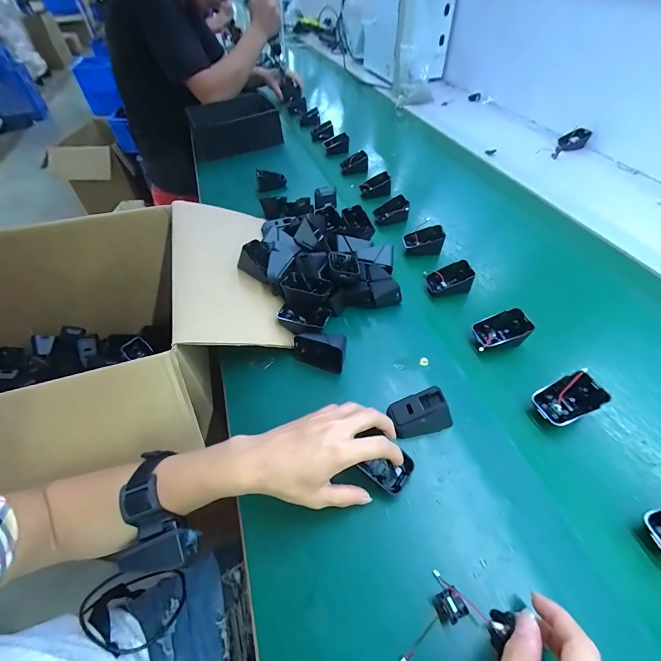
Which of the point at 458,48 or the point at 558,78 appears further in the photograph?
the point at 458,48

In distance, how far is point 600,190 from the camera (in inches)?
29.11

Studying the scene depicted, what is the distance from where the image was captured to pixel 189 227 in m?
0.566

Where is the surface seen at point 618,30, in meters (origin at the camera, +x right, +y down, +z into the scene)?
(0.745, -0.774, 0.880)

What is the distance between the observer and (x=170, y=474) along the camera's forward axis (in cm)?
31.2

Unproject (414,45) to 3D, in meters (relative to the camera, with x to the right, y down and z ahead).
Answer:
(0.266, -0.906, 1.083)

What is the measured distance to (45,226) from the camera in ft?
1.936

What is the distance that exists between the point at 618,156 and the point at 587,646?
3.394 feet

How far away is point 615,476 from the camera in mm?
352

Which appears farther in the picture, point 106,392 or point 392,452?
point 106,392

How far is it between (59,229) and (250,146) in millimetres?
627

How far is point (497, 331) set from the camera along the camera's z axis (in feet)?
1.524

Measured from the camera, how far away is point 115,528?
322 millimetres

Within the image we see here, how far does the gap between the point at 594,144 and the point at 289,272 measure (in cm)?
91.8

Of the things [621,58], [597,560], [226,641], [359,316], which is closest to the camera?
[597,560]

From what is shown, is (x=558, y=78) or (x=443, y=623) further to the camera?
(x=558, y=78)

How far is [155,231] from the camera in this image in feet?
1.976

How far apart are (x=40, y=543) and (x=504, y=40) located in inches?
61.95

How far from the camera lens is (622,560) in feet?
1.012

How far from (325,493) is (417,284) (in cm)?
36.7

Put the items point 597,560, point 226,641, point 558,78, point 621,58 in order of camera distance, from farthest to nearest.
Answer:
point 558,78 > point 621,58 > point 226,641 > point 597,560

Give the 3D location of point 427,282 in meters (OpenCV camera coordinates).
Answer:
(0.157, -0.078, 0.553)

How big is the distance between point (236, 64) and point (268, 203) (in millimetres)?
639
